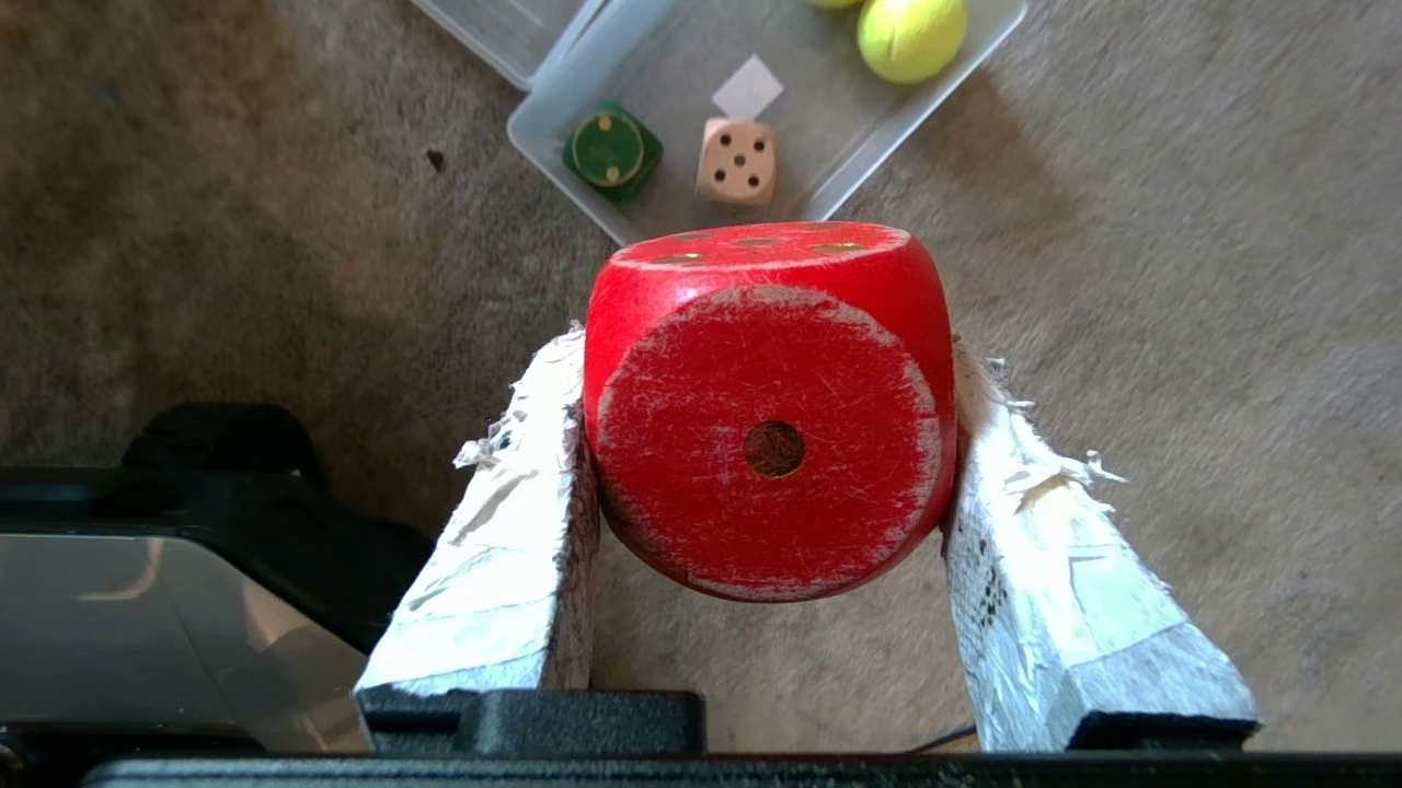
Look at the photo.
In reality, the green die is 2 in wide.
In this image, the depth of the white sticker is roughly 19 in.
